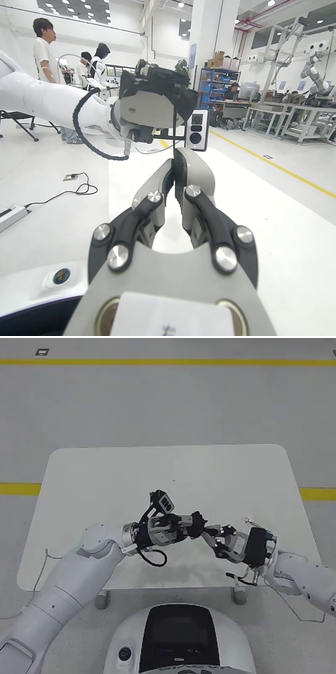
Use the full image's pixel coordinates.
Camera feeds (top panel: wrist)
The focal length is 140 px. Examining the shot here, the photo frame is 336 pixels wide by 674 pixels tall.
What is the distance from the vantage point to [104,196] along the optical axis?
1389 millimetres

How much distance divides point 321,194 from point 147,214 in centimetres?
242.7

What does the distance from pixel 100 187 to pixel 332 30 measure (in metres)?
6.534

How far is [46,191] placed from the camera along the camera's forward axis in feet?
4.580

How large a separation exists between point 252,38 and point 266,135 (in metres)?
4.337

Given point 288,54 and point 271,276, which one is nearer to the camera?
point 271,276

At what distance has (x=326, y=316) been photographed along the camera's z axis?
23.9 centimetres

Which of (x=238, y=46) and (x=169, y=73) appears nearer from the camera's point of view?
(x=169, y=73)

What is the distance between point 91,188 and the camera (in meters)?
1.477

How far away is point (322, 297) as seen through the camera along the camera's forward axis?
262 millimetres

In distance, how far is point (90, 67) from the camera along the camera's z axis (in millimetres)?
2285

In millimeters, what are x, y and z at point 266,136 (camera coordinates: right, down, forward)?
(2408, -787, 3292)

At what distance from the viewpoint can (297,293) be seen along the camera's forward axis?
0.874ft

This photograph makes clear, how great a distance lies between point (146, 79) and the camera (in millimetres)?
89

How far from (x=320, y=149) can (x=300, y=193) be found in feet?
7.252

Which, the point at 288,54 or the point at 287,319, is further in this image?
the point at 288,54

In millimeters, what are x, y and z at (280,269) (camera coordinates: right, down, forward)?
(231, 205, 300)

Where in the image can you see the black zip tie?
(175, 136)
